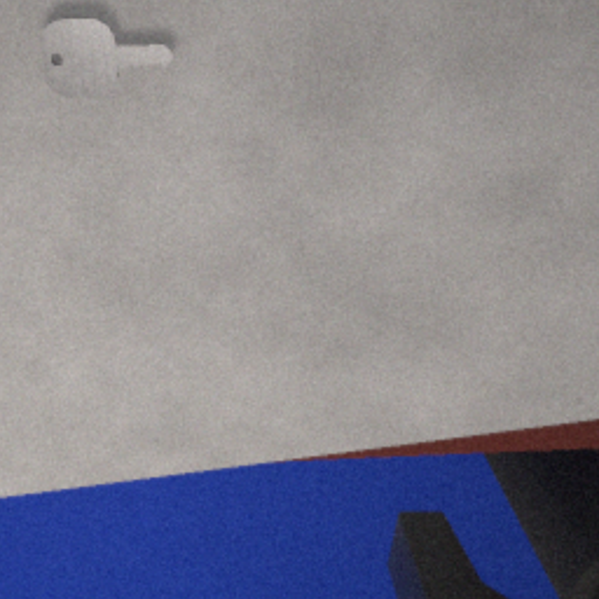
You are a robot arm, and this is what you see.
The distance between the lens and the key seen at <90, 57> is 0.258 m.
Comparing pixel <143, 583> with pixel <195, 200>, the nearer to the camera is pixel <195, 200>.
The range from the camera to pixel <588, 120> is 0.298 m.
